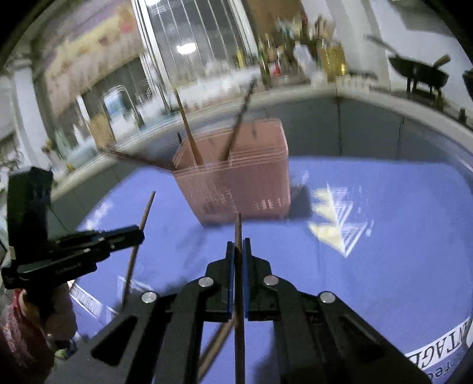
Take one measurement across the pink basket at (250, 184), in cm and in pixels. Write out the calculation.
Actual size ≈ 15.7 cm
Edges: (174, 177), (288, 167)
Apparent size = √((288 − 174)² + (177 − 167)²) = 114 px
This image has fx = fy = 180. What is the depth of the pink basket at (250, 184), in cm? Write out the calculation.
Distance = focal length × actual size / apparent size = 180 × 15.7 / 114 = 24.8 cm
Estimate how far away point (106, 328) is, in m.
0.043
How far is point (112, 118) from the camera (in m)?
1.002
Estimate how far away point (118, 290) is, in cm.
23.2
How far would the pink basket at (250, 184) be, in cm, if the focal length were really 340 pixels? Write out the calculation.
Distance = focal length × actual size / apparent size = 340 × 15.7 / 114 = 46.8 cm
